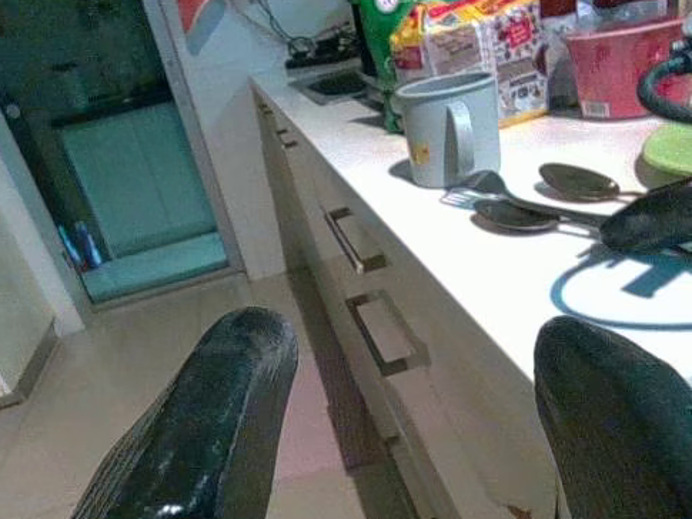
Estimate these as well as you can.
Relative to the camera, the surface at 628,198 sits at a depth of 38 cm.
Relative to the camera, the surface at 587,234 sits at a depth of 35 cm.
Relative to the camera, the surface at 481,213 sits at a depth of 42 cm.
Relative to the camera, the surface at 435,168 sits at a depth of 49 cm.
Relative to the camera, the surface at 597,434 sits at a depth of 8 cm.
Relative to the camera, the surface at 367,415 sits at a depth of 134 cm.
